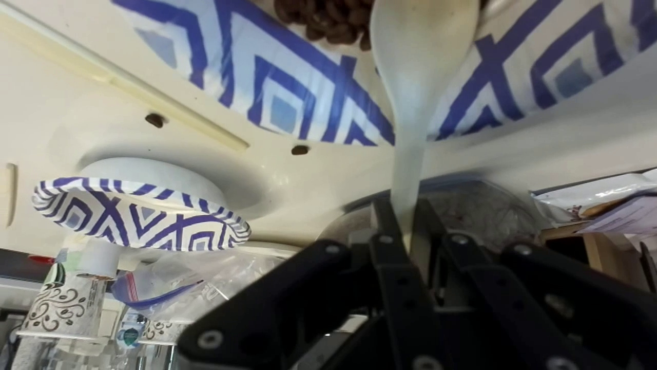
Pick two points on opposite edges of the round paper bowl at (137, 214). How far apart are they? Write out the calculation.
Actual span ~ 13.2 cm
Edges: (32, 199), (231, 211)
Apparent span = sqrt((231 - 32)**2 + (211 - 199)**2) = 199 px
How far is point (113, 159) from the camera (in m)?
0.254
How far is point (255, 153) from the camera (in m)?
0.251
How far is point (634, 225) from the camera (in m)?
0.283
